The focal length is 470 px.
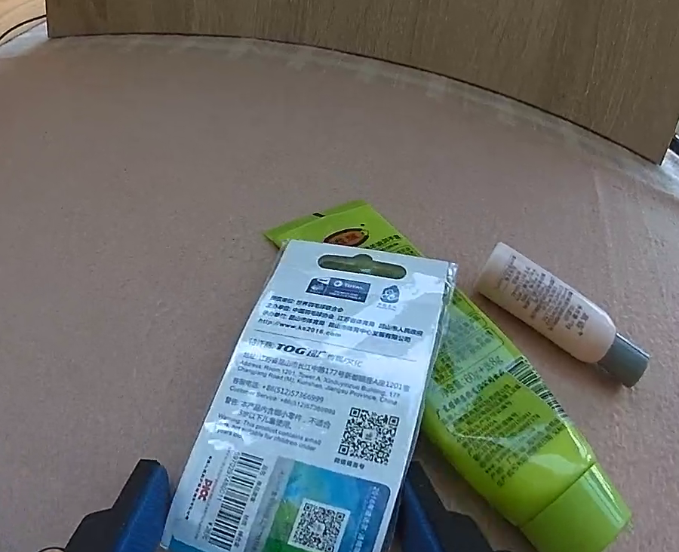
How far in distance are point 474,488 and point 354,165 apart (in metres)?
0.153

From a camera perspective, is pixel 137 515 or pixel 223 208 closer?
pixel 137 515

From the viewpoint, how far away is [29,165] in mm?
208

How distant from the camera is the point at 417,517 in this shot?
91 mm

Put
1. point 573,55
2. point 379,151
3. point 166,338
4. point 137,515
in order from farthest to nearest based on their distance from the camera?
point 573,55 > point 379,151 > point 166,338 > point 137,515

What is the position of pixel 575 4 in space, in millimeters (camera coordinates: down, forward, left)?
(-193, 253, -167)

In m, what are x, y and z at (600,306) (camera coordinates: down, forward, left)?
(0.009, 0.179, -0.113)

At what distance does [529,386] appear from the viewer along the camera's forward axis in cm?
12.4

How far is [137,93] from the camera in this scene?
0.867 feet

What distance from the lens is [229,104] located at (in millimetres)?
255

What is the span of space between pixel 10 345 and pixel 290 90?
0.213m

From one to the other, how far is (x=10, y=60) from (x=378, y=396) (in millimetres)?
451

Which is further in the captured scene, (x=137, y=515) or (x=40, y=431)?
(x=40, y=431)

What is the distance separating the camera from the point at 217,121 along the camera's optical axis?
23.9 centimetres

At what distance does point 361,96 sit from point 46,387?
236 millimetres

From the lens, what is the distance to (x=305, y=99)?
10.43 inches

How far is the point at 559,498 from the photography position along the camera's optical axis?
3.99 inches

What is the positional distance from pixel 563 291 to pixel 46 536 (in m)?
0.183

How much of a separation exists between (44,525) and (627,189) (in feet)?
1.093

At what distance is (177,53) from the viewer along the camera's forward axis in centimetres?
31.3

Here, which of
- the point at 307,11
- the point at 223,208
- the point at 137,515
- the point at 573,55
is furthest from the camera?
the point at 307,11

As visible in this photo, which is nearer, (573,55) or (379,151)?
(379,151)

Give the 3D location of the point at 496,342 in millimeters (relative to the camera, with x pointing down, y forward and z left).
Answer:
(19, 135, -48)
